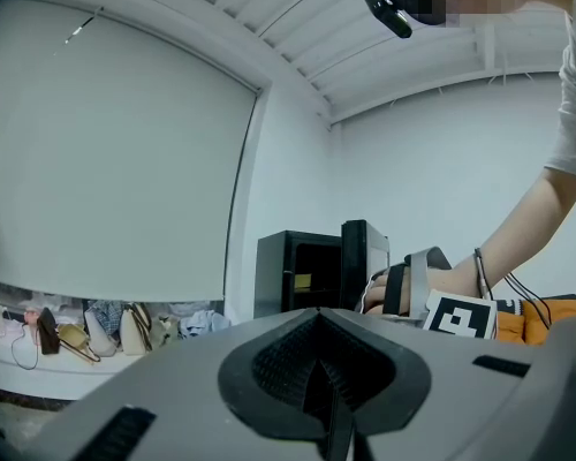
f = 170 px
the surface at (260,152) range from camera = 50.9 in
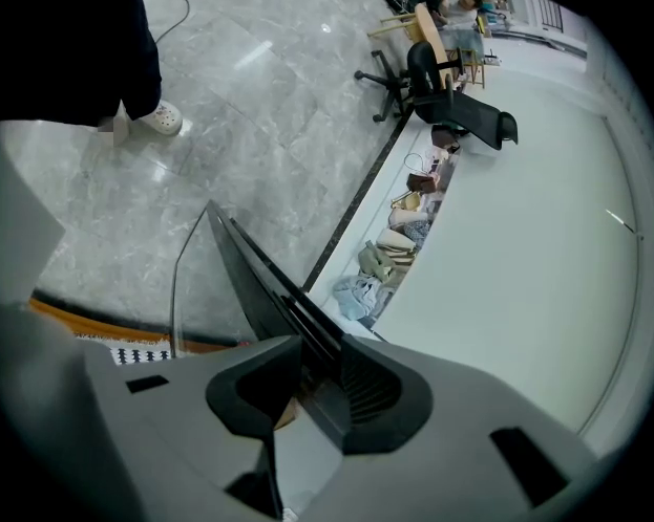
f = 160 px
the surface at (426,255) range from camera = 40.2 in
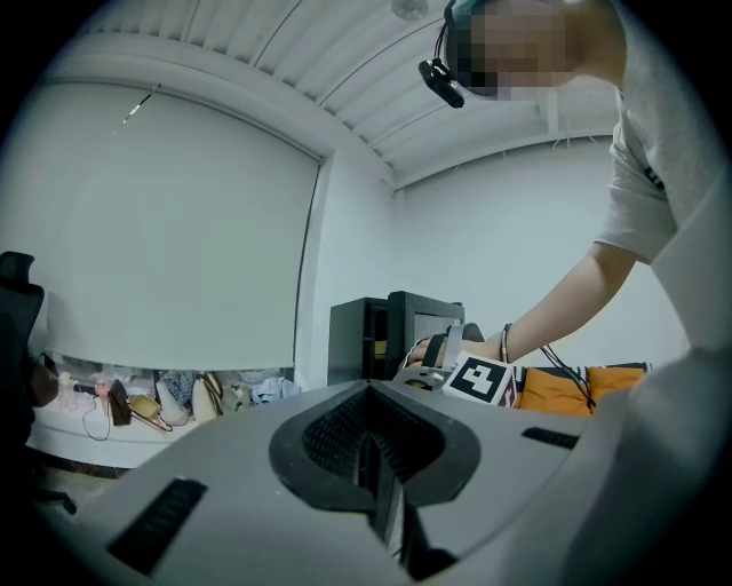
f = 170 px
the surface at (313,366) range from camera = 43.9 in
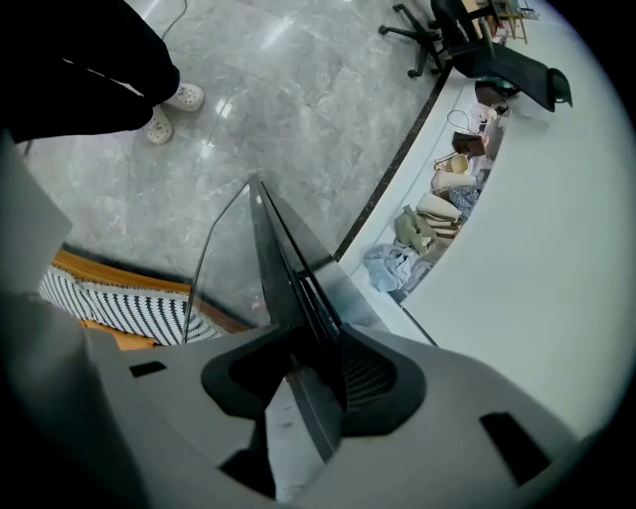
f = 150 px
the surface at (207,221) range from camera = 28.2 in
